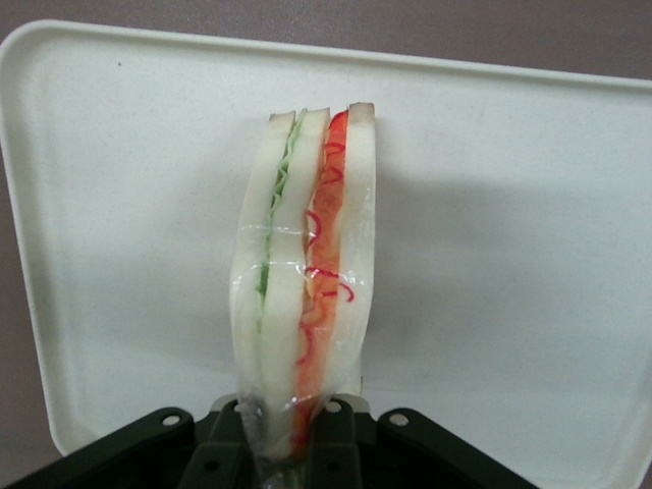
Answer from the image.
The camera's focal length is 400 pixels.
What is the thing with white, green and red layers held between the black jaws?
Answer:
A wrapped sandwich
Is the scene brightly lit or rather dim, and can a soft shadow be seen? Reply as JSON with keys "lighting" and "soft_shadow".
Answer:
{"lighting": "rather dim", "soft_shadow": true}
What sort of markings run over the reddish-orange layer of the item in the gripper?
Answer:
Thin, curly red squiggles run along it.
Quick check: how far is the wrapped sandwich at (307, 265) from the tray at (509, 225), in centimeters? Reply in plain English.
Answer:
Around 13.5 cm, point to point.
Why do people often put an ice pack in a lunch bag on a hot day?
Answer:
It keeps the food cool so that it doesn't spoil before lunch.
